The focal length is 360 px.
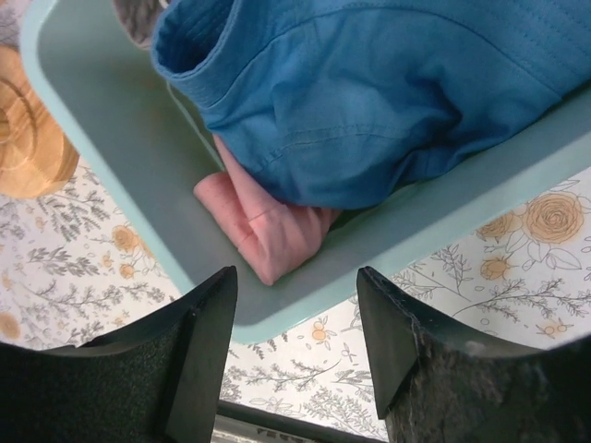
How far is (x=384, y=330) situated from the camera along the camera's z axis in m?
0.103

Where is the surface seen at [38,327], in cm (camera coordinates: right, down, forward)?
(-34.3, 13.4, 47.0)

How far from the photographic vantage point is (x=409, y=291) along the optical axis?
1.036ft

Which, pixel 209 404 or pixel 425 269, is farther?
pixel 425 269

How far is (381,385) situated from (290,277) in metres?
0.125

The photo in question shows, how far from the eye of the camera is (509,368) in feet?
0.146

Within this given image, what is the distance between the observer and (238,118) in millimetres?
229

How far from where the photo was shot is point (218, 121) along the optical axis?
22.7 cm

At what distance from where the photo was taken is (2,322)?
19.24 inches

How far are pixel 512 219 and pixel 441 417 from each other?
0.848 feet

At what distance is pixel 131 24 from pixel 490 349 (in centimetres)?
20.9

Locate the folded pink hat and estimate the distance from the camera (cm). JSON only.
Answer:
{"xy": [268, 226], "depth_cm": 21.2}

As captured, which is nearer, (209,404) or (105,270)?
(209,404)

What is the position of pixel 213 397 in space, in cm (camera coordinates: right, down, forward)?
(-2.6, 5.2, 10.9)

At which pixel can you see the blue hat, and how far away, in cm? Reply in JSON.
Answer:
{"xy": [369, 92], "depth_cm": 19.7}

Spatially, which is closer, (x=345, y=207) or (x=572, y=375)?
(x=572, y=375)

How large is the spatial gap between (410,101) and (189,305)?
0.543 feet

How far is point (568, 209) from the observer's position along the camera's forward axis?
266 mm

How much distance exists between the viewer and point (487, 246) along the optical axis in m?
0.289
